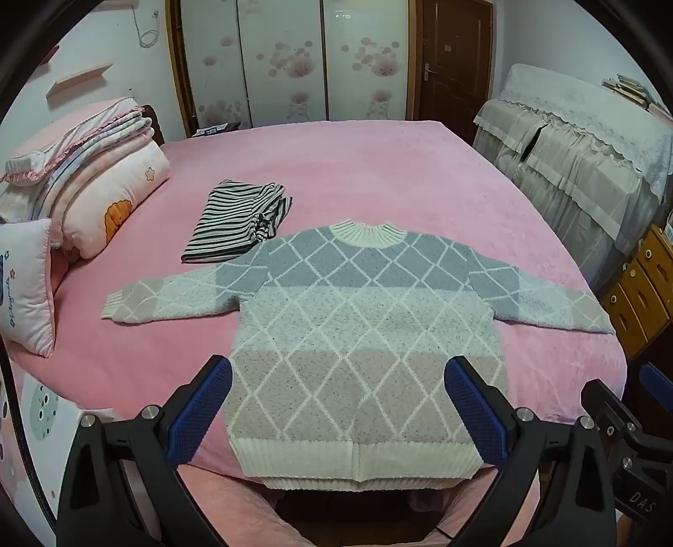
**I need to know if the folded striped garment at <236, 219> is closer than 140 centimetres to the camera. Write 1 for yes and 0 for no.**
1

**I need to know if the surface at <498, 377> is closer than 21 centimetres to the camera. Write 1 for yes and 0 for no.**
0

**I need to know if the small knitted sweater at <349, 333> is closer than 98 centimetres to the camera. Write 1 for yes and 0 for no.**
1

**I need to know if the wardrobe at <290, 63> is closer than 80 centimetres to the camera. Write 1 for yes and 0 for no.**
0

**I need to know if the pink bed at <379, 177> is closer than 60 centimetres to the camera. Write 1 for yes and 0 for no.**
0

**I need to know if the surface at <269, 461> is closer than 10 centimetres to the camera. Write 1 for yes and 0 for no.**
0

